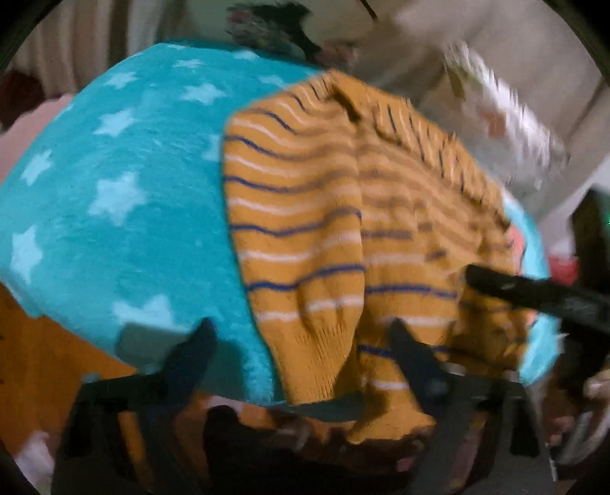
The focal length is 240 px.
> Give the 3D distance separating the spot at (305,326) and the spot at (456,87). (in inches)
20.4
> In the actual world, the spot at (319,201) is how far from the spot at (299,141), in inches?
3.4
> Verify: the spot at (319,201) has smaller depth from the camera than the spot at (456,87).
Yes
> How much larger is the depth of the spot at (299,141) than that of the spot at (305,326), in inches?
2.9
> Tell me the distance from the camera to the spot at (262,389). (in inches)
5.0
